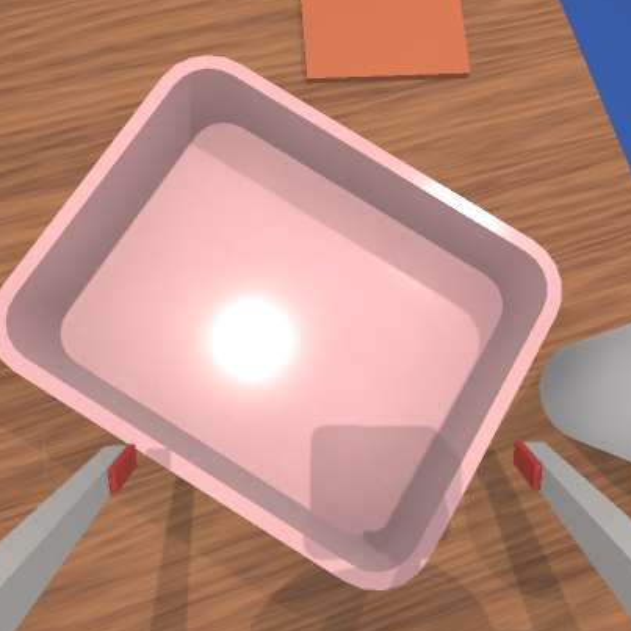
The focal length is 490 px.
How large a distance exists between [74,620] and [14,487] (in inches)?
2.38

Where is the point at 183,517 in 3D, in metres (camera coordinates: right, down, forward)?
(-0.057, 0.087, 0.215)

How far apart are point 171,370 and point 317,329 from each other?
6.8cm

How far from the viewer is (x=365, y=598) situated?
0.702 feet

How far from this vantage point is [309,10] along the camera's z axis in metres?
0.247

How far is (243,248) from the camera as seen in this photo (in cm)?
22.9

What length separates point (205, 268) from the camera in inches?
8.95

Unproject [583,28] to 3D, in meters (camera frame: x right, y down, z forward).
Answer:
(0.630, -0.675, 1.112)

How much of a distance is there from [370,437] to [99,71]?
0.222 m

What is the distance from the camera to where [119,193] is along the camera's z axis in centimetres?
20.4

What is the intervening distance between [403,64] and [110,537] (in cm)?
26.1

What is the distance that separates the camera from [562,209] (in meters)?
0.242

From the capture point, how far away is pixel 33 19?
0.244 m

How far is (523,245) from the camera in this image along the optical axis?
0.192 metres
